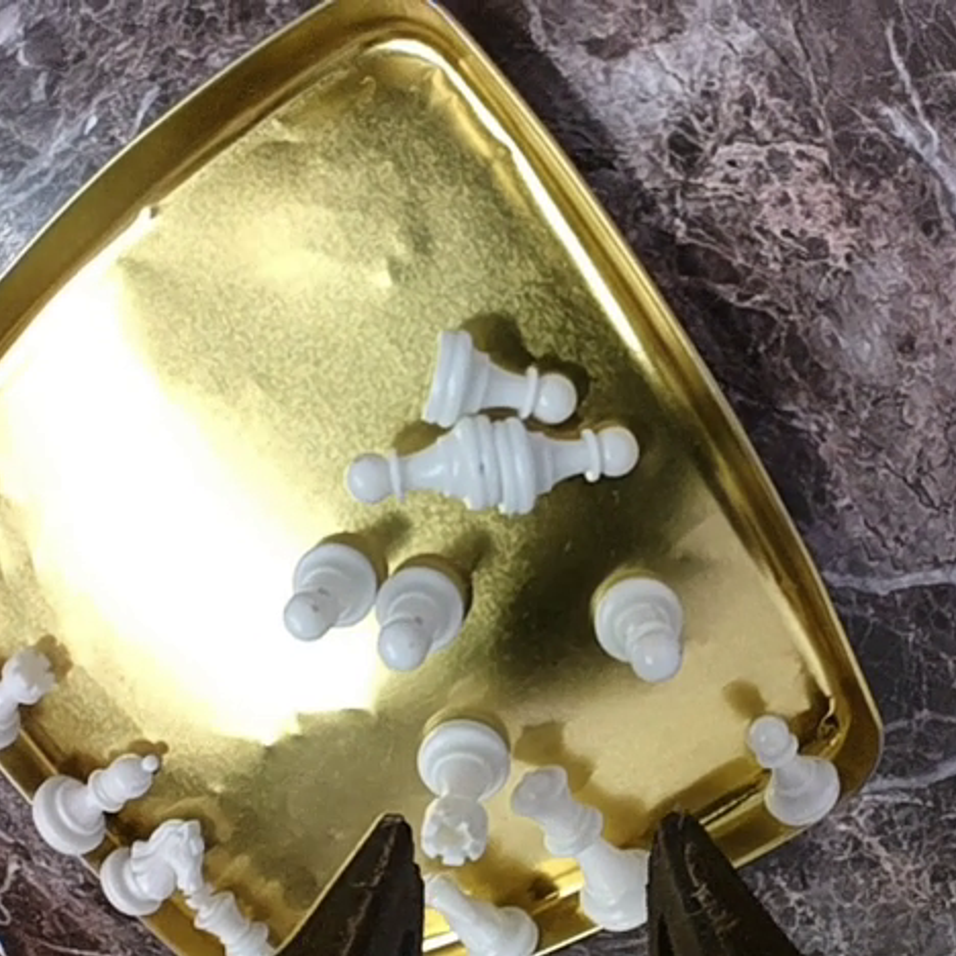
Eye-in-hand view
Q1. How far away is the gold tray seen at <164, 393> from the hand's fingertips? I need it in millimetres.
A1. 101 millimetres

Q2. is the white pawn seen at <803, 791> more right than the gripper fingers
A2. yes

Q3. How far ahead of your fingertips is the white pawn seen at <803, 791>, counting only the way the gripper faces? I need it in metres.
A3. 0.022 metres

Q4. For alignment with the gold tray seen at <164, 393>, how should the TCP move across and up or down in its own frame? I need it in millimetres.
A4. left 69 millimetres, up 53 millimetres

